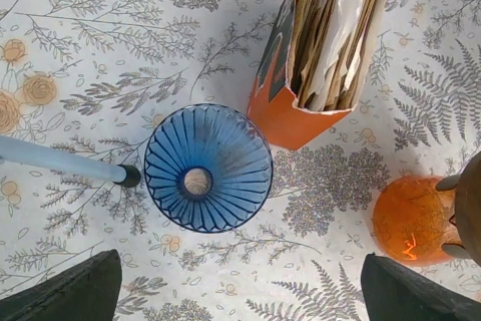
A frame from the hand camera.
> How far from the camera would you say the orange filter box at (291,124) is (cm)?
32.7 cm
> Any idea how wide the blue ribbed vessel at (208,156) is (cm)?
9.4 cm
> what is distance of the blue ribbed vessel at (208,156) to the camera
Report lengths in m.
0.374 m
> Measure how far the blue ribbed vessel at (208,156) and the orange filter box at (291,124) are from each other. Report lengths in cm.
8.4 cm
